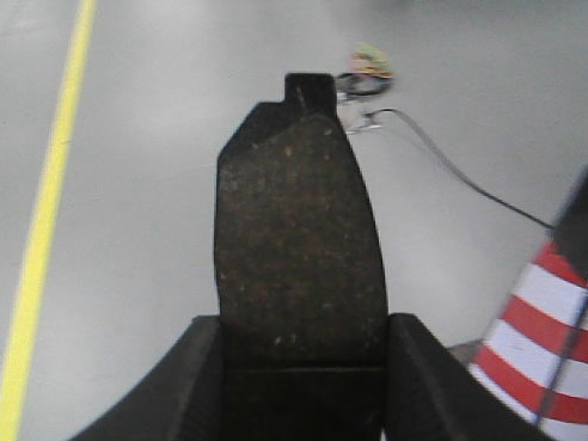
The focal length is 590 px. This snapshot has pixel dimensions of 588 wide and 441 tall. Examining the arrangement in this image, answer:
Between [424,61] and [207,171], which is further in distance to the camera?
[424,61]

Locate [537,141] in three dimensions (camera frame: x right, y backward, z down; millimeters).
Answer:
(708, -1703, -230)

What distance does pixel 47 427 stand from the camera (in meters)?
1.18

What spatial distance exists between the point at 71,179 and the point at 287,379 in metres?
1.75

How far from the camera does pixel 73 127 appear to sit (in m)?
1.94

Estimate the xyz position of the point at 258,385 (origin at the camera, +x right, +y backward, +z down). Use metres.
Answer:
(-0.007, -0.120, 0.034)

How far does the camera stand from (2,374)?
1.27 meters

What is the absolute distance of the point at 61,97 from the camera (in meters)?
2.08

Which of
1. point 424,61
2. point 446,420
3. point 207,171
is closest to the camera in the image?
point 446,420

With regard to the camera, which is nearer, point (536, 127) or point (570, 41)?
point (536, 127)

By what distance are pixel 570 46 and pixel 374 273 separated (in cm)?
224.9

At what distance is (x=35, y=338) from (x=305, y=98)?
1.36 m

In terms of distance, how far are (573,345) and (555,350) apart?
0.03m

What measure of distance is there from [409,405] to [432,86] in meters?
1.96

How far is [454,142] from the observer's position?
5.675ft

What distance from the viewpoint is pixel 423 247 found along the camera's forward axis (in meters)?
1.45

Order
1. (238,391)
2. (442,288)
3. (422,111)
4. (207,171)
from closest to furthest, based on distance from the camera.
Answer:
(238,391) → (442,288) → (207,171) → (422,111)

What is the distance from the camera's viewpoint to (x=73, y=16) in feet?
8.35

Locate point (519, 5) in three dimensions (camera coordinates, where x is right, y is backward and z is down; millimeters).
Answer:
(892, -2314, -854)

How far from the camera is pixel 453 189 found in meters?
1.59

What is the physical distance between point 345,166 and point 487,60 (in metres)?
2.09

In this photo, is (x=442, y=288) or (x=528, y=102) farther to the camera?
(x=528, y=102)

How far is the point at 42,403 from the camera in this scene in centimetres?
121.9
